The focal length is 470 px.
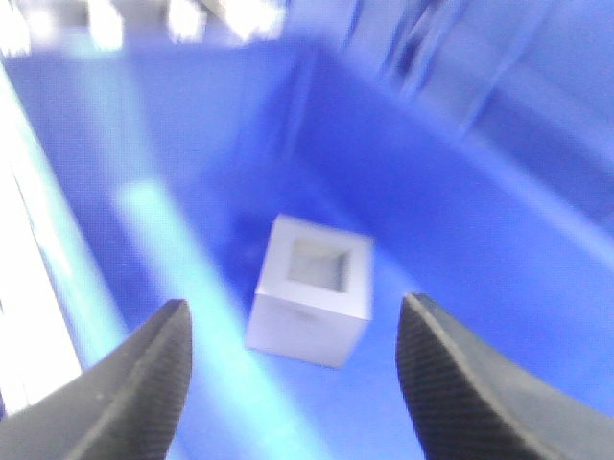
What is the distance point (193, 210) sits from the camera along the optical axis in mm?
560

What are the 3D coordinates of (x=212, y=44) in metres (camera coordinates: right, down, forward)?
(-0.085, -0.169, 0.488)

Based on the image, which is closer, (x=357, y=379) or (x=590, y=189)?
(x=357, y=379)

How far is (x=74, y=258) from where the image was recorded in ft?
0.881

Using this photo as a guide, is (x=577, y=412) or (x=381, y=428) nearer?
(x=577, y=412)

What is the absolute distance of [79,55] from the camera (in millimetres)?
419

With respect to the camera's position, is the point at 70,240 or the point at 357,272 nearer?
the point at 70,240

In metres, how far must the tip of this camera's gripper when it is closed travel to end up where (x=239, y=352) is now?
0.332

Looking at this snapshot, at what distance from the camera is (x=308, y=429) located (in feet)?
1.285

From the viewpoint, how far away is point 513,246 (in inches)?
16.27

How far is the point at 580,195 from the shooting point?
20.57 inches

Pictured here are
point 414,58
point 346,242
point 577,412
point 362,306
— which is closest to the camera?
point 577,412

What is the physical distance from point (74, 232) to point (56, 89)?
0.200 metres

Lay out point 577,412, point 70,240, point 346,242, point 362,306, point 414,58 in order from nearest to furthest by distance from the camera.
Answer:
1. point 577,412
2. point 70,240
3. point 362,306
4. point 346,242
5. point 414,58

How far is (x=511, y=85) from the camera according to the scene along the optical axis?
0.438 m

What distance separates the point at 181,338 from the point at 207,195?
0.490 metres

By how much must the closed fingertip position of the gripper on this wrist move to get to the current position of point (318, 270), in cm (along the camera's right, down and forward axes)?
(2.1, 2.6, 30.6)

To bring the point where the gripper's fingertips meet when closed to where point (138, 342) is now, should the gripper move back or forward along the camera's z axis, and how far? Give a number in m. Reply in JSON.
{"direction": "back", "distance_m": 0.028}

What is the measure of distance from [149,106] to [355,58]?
0.224 meters

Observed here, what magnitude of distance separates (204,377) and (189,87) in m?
0.290

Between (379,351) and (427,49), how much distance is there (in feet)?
1.006

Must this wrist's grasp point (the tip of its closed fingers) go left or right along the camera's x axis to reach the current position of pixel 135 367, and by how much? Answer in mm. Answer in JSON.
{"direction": "left", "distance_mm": 28}

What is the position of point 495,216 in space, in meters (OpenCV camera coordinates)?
(0.177, 0.006, 0.421)

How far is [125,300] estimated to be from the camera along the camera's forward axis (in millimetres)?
449

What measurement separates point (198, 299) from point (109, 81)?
0.224m

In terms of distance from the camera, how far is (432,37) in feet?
1.558

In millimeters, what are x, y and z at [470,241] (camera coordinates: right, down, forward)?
(165, 31, 447)
